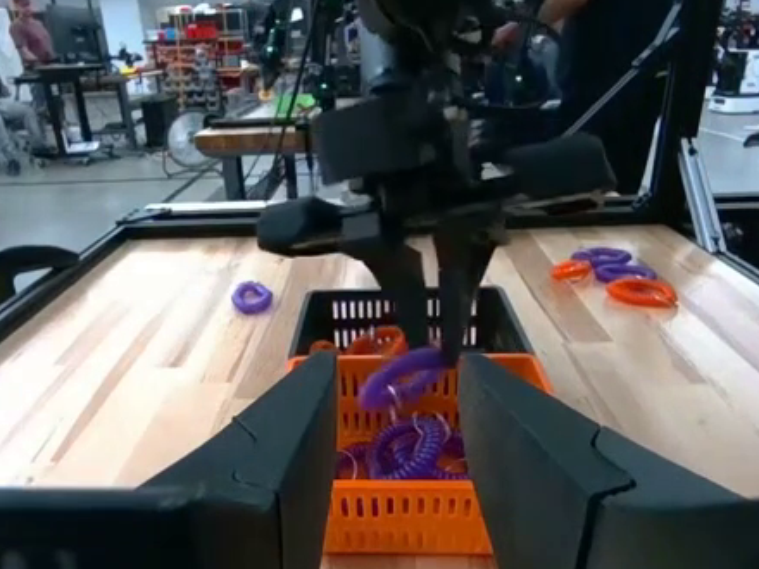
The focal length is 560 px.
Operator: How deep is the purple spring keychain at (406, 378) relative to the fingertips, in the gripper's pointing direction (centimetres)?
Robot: ~18.1 cm
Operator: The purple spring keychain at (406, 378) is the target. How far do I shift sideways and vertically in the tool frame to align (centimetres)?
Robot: 1.6 cm right, 10.1 cm down
